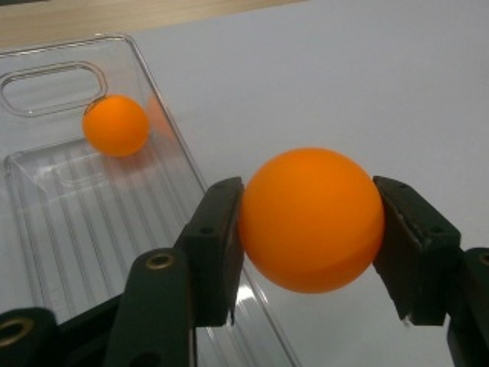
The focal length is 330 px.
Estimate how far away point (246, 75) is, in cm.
29.7
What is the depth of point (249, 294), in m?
0.198
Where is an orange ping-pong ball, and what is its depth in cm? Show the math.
Pixel: (116, 121)
Edges: (116, 95), (116, 155)
Size in pixels = 155 - 95 = 60 px
Real size ≈ 3.8 cm
Depth = focal length × real size / size in pixels = 330 × 3.8 / 60 = 20.9 cm
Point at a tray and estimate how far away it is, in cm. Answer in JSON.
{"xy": [61, 210], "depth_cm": 20.6}
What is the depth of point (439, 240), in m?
0.059
